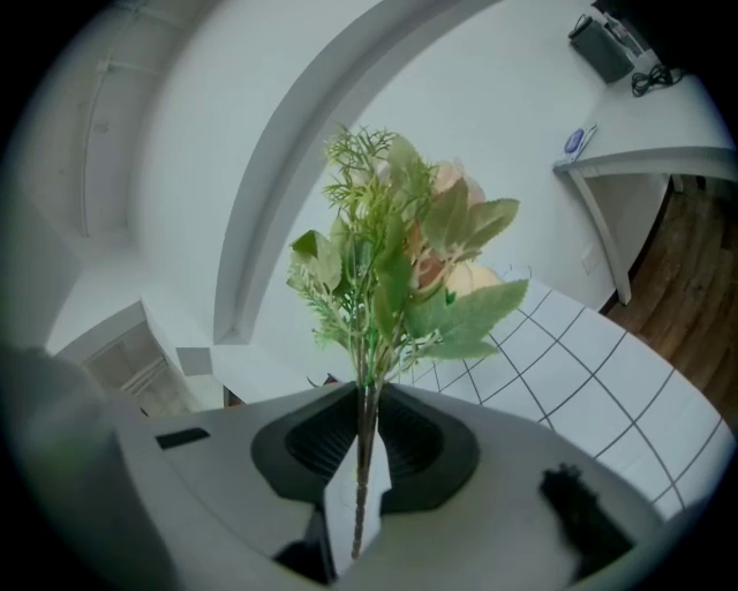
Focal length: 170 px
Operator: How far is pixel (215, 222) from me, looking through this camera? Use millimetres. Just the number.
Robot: 473
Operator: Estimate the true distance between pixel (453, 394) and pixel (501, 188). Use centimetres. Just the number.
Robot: 57.8
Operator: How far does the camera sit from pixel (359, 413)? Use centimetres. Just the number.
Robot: 9.3
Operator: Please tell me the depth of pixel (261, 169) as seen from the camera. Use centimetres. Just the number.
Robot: 43.2
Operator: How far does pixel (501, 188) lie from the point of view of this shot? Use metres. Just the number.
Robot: 0.408
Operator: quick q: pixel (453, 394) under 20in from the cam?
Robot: Yes.
